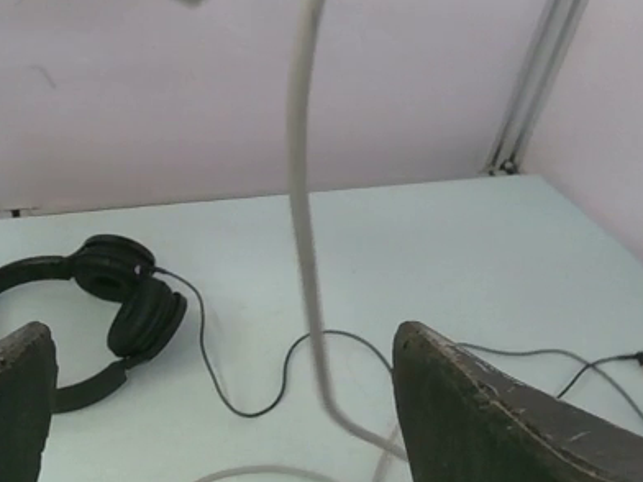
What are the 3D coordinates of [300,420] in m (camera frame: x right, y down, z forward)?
(-0.018, 0.140, 0.551)

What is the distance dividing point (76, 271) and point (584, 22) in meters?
0.657

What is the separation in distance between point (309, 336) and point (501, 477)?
53.7 centimetres

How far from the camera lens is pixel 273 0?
74.5cm

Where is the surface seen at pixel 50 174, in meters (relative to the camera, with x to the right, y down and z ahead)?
(-0.303, -0.074, 0.756)

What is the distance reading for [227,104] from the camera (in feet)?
2.617

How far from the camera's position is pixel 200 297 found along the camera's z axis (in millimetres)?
635

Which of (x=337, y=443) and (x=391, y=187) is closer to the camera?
(x=337, y=443)

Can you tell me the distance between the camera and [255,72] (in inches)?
31.00

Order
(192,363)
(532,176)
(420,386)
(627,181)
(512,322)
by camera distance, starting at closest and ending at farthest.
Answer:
(420,386) < (192,363) < (512,322) < (627,181) < (532,176)

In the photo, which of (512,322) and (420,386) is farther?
(512,322)

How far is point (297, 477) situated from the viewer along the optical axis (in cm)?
51.0

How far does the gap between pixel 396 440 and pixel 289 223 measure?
0.935 feet

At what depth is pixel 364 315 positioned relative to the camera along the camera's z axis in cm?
66.7

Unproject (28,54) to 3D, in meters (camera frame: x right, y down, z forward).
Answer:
(-0.291, -0.185, 0.671)

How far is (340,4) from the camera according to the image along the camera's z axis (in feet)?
2.563

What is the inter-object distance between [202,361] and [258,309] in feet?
0.284

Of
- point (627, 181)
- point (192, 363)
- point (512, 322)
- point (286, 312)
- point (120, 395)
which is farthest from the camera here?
point (627, 181)

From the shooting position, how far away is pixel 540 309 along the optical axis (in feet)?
2.378

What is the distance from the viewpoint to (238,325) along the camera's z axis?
2.040 ft

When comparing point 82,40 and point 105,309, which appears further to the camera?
point 82,40

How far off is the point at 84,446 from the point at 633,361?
49.7 cm

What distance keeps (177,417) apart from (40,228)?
0.268 m
